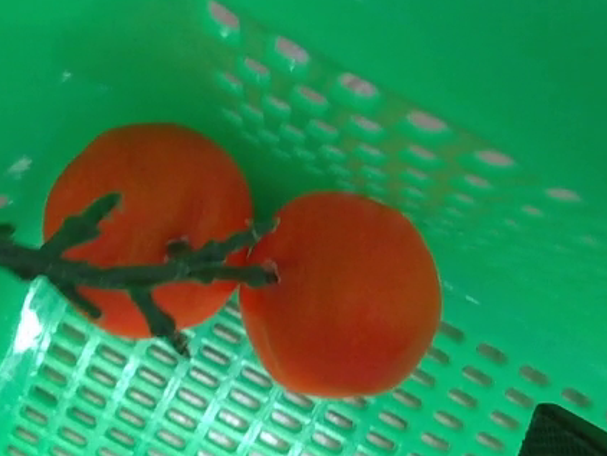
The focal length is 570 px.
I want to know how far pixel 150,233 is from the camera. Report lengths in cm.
10.2 centimetres.

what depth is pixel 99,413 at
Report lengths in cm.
14.2 centimetres.

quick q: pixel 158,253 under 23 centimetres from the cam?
Yep.

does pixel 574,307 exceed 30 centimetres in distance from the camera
Nope.

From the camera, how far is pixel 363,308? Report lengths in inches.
4.0 inches.

